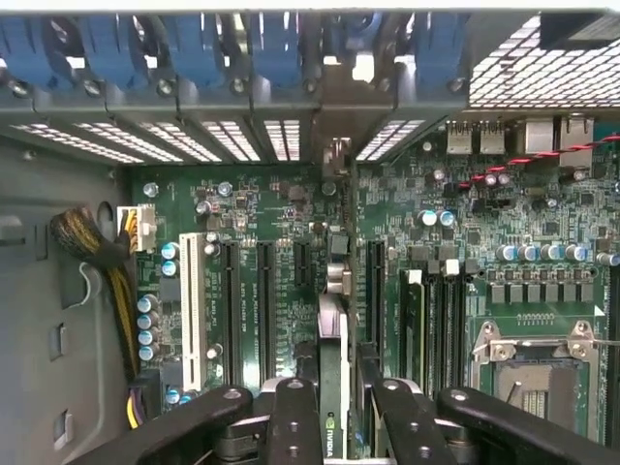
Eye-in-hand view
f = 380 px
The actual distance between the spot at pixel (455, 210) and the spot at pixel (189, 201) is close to 153 millimetres.
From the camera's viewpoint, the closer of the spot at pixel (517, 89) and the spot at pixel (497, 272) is the spot at pixel (517, 89).
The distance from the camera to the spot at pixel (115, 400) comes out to 206 millimetres.
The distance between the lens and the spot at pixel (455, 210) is 220 millimetres.
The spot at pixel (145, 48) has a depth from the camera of 98 millimetres.
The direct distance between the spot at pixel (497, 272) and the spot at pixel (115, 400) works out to 227 millimetres.
